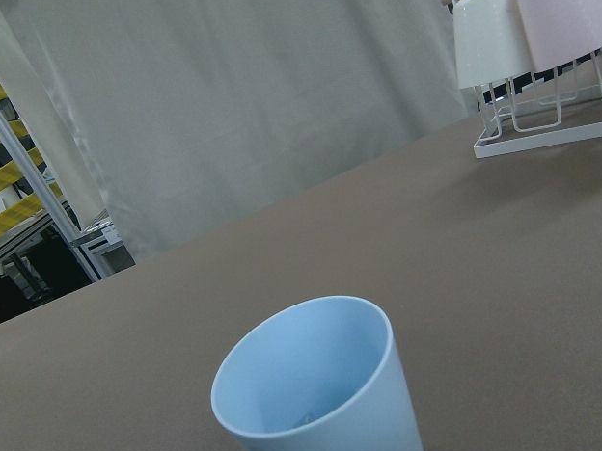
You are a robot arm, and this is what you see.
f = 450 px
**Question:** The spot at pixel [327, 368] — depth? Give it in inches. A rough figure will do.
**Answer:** ~9 inches.

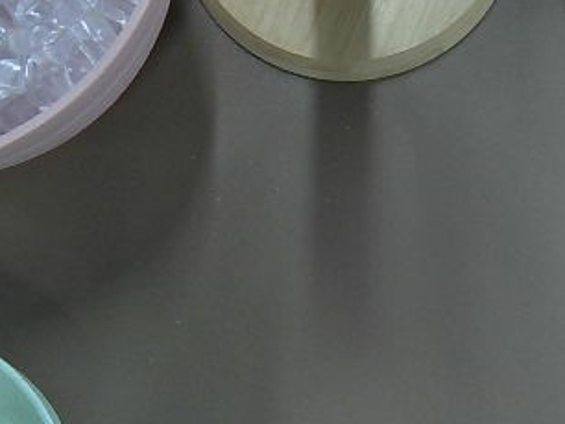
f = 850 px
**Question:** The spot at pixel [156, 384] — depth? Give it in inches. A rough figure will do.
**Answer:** ~15 inches.

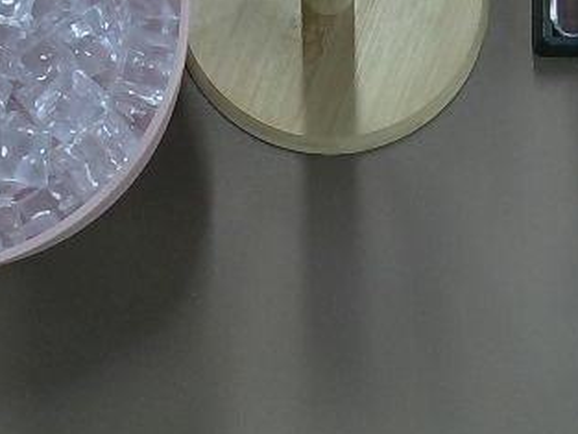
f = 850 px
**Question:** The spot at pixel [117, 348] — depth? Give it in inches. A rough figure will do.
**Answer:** ~16 inches.

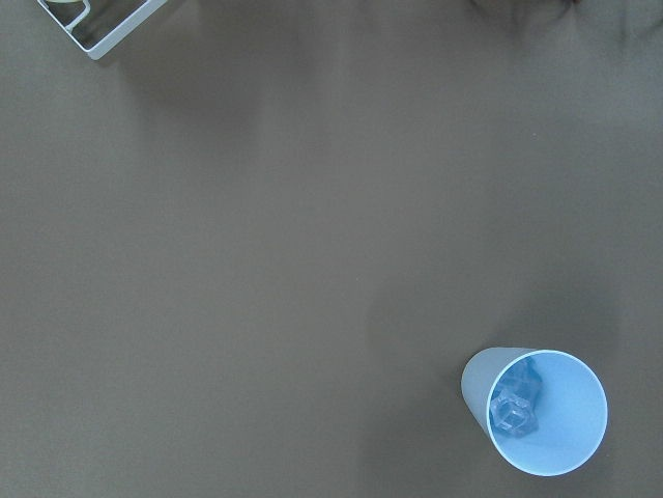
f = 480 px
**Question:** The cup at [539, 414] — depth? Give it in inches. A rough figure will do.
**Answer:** ~14 inches.

